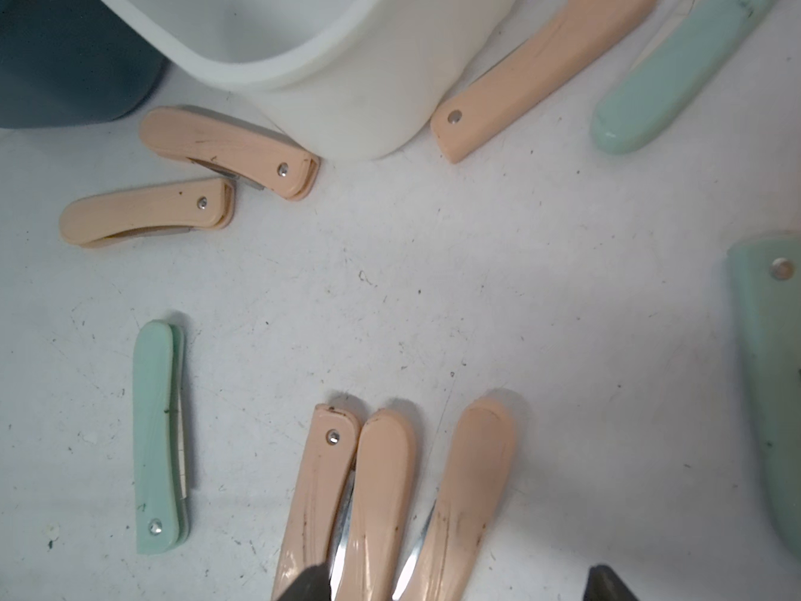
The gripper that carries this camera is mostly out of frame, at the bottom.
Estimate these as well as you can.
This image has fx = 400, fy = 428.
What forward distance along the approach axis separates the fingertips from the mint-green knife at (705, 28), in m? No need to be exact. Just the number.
0.11
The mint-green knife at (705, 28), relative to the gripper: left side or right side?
right
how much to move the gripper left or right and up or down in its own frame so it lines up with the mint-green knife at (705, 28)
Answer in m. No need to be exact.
right 0.09; up 0.12
